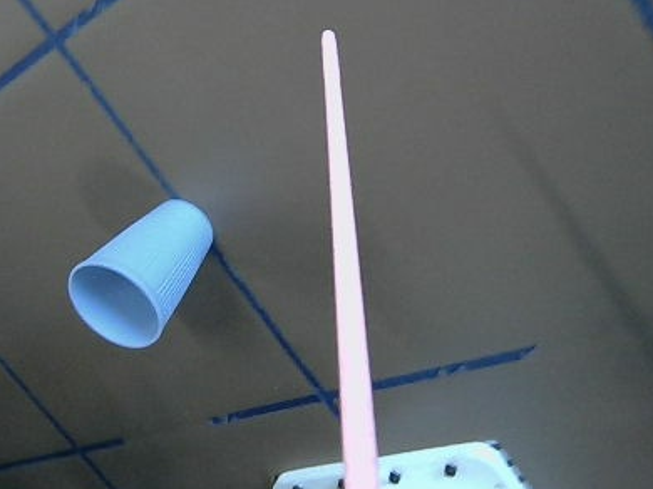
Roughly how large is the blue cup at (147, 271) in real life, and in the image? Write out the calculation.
Actual span ≈ 12.6 cm
Edges: (91, 327), (204, 215)
Apparent span = √((204 - 91)² + (327 - 215)²) = 159 px
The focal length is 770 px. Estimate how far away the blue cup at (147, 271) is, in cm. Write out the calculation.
Distance = focal length × actual span / apparent span = 770 × 12.6 / 159 = 61.0 cm
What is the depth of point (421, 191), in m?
0.553
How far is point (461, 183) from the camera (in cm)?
53.6
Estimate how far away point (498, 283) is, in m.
0.566
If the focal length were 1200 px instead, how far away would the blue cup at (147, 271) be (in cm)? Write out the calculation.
Distance = focal length × actual span / apparent span = 1200 × 12.6 / 159 = 95.1 cm
